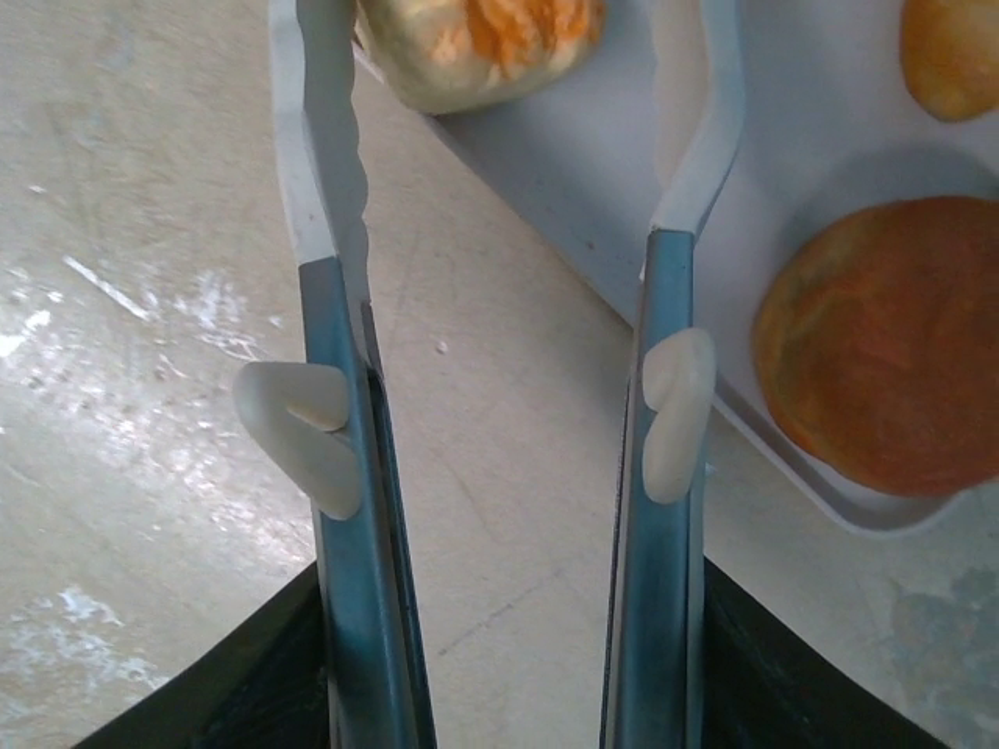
[INFO] Euclidean distance to the tray near [812, 94] from fingertips (cm): 18.1
